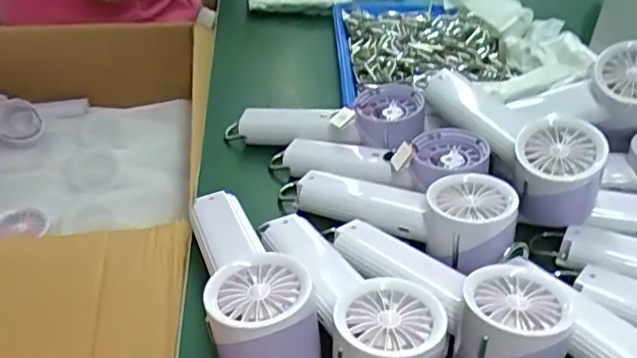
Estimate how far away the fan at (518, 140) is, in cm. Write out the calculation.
Edge pixels: (424, 93), (608, 156)
Physical size ≈ 15.9 cm
Size in the image = √((608 - 424)² + (156 - 93)²) = 194 px
Focal length ≈ 570 px
Distance = focal length · physical size / size in the image = 570 · 15.9 / 194 = 46.7 cm
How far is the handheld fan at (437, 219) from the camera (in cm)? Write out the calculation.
Edge pixels: (308, 171), (509, 247)
Physical size ≈ 16.9 cm
Size in the image = √((509 - 308)² + (247 - 171)²) = 215 px
Distance = focal length · physical size / size in the image = 570 · 16.9 / 215 = 44.8 cm
